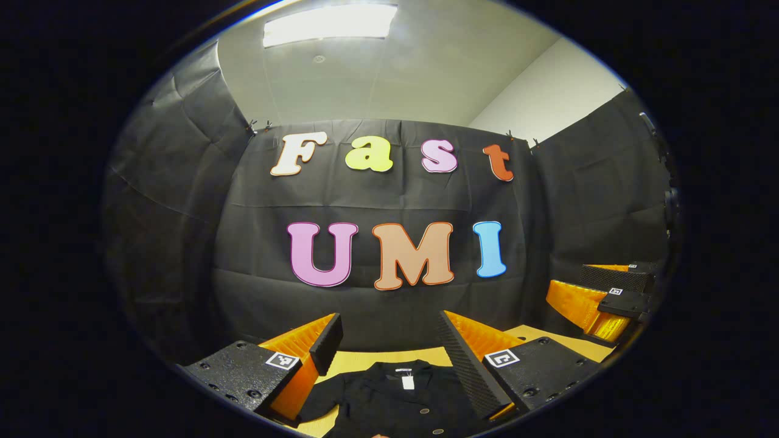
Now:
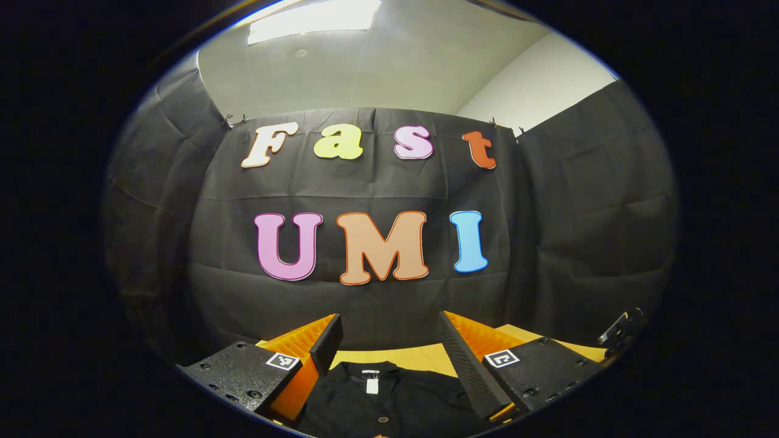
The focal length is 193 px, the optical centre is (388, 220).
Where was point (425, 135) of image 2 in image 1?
[449, 149]
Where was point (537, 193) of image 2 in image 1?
[550, 204]
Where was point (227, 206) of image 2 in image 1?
[256, 213]
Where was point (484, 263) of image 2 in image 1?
[503, 268]
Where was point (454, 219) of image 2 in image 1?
[477, 229]
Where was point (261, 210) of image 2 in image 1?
[294, 219]
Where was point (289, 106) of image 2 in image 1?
[311, 113]
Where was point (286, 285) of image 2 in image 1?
[320, 291]
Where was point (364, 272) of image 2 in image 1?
[396, 278]
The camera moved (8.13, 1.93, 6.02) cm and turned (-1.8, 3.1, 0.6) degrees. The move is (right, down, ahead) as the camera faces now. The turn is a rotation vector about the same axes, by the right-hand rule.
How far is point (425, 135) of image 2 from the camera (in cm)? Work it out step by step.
Same point in image 1: (449, 149)
Lens distortion: too large to triangulate
Depth by eye ≈ 82.9 cm
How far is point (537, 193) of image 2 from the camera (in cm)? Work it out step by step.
Same point in image 1: (550, 204)
Lens distortion: too large to triangulate
Depth by eye ≈ 70.7 cm
